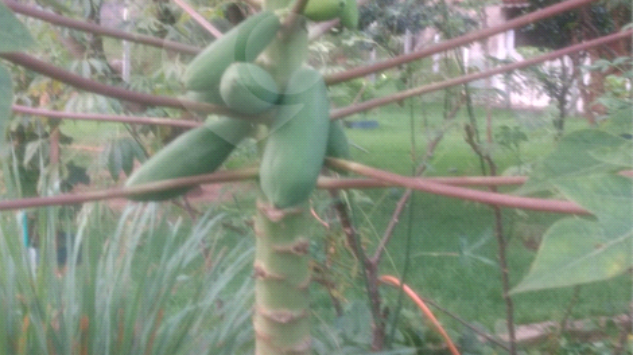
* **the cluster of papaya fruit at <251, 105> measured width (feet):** 1.0
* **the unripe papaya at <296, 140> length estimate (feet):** 0.6
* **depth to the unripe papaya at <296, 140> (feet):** 3.9
